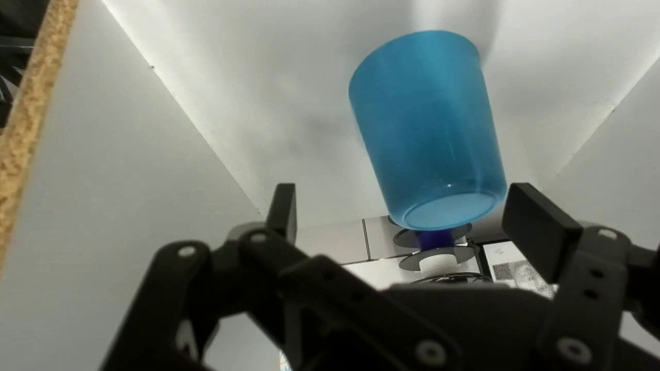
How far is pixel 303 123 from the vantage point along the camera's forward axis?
9.50 inches

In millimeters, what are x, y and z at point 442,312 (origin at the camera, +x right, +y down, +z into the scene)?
(25, 28, 85)

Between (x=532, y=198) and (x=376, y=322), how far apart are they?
87mm

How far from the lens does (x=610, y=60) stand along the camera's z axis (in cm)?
21.8

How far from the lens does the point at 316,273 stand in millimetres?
88

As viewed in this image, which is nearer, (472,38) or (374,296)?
(374,296)

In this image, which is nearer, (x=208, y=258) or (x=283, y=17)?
(x=208, y=258)

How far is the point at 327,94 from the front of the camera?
22.1 centimetres

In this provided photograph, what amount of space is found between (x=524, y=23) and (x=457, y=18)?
1.42 inches

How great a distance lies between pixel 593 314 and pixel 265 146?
215 mm

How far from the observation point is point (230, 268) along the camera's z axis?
0.339 feet

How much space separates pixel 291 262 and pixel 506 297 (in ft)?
0.175

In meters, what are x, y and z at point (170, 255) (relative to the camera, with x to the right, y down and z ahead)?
(-0.043, 0.018, 0.102)

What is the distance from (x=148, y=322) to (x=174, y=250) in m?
0.027

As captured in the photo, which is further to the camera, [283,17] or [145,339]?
[283,17]

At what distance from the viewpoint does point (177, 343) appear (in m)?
0.077

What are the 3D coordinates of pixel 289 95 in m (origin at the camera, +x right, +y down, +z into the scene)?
(-0.024, -0.053, 0.219)

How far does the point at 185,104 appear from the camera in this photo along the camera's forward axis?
22.1cm

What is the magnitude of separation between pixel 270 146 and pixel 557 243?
187 millimetres

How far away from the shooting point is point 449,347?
2.65 inches

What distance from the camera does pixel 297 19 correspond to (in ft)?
0.581
